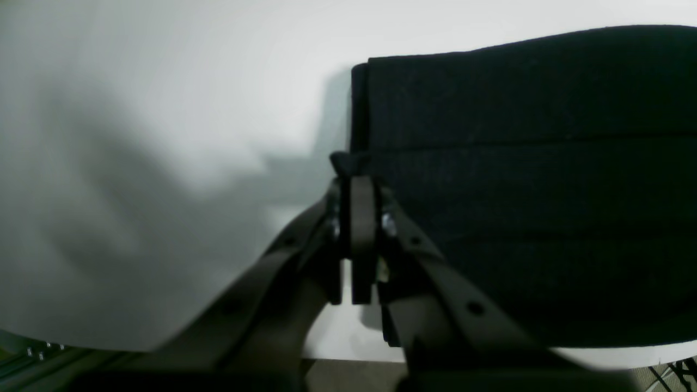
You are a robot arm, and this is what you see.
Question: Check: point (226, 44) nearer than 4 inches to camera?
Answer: no

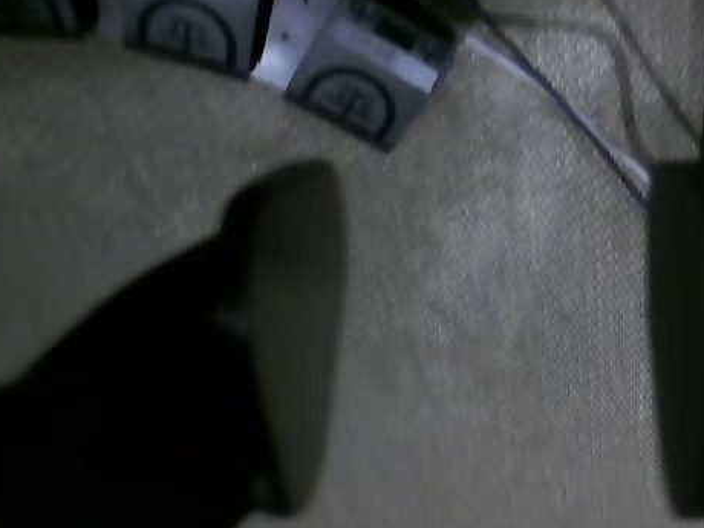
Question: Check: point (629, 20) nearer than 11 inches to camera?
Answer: no

